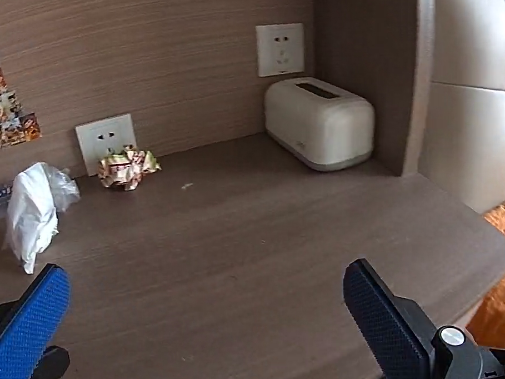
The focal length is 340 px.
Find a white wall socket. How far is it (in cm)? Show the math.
Position in the image: (100, 138)
Opposite edges: (81, 151), (134, 137)
Span in the image = sqrt((134 - 81)^2 + (151 - 137)^2) = 55 px
Actual span: about 8.5 cm
Depth = focal length * actual span / span in the image = 340 * 8.5 / 55 = 52.5 cm
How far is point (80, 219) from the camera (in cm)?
41.8
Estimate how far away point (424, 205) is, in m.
0.358
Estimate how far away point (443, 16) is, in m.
0.454
